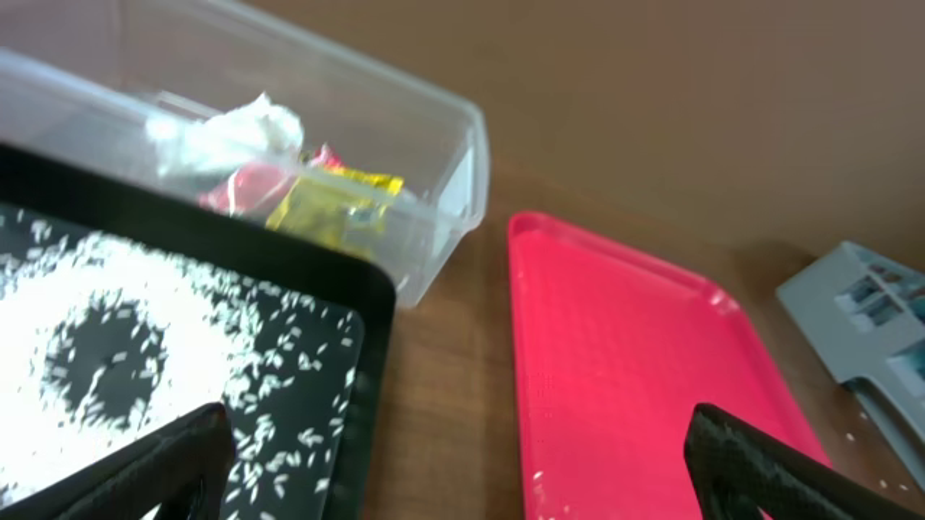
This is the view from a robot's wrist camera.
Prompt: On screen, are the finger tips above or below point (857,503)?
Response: above

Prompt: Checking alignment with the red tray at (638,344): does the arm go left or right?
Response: right

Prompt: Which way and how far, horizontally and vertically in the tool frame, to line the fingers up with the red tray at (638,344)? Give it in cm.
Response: right 15.9 centimeters, then down 18.4 centimeters

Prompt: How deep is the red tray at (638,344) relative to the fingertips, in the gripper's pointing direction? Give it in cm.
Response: 28.0 centimeters

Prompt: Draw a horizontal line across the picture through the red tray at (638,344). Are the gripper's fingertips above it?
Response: no

